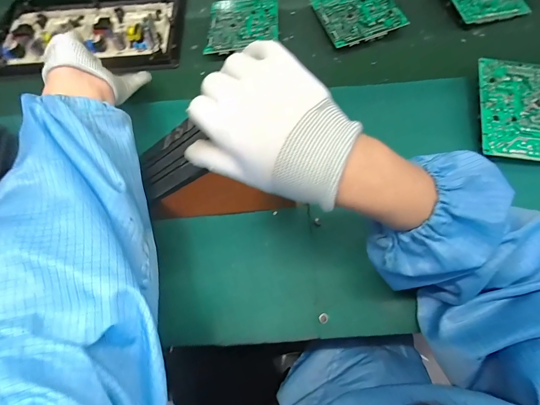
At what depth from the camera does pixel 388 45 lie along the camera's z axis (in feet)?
1.572

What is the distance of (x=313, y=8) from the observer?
1.663 feet

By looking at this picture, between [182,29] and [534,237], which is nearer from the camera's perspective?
[534,237]

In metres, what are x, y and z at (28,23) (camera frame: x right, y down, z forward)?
(-0.429, -0.322, 0.559)

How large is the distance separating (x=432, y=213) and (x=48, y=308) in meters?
0.278

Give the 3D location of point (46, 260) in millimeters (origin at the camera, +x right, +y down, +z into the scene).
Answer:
(-155, 40, 222)

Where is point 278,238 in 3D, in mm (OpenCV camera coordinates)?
(12, 44, 370)

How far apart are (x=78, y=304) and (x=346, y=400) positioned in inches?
11.30

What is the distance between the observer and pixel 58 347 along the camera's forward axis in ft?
0.663

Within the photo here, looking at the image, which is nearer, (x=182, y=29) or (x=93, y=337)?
(x=93, y=337)

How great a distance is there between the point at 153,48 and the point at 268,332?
47.8cm

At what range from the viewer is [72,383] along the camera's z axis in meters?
0.199

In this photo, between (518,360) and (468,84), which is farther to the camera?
(468,84)

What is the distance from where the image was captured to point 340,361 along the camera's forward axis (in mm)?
471

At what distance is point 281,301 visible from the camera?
35.9 centimetres

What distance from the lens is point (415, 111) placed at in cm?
44.3

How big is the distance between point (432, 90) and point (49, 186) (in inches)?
18.40

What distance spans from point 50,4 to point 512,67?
78.3 centimetres

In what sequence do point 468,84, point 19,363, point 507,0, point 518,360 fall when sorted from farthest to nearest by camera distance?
point 507,0 > point 468,84 > point 518,360 > point 19,363

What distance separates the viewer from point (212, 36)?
50.0cm

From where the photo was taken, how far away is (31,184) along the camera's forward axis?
250 mm

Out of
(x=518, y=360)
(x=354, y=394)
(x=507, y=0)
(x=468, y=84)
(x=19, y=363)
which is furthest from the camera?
(x=507, y=0)

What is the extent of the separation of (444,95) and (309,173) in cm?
33.7
